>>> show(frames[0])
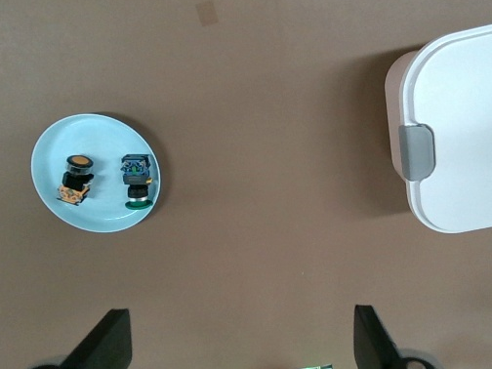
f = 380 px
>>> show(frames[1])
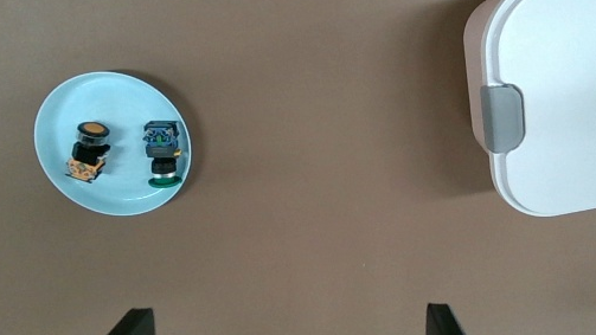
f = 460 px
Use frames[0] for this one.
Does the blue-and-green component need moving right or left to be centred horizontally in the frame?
Right.
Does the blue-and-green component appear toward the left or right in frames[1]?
Left.
